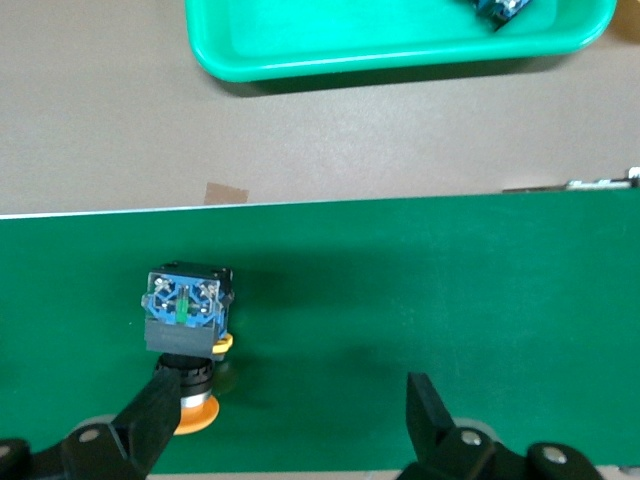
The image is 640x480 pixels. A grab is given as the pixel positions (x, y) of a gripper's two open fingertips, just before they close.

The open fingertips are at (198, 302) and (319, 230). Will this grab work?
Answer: No

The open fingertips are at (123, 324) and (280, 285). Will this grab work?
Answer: Yes

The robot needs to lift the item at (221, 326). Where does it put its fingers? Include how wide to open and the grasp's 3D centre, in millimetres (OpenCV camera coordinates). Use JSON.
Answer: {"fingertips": [[148, 361], [272, 305]], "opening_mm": 71, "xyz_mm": [-57, 47, 196]}

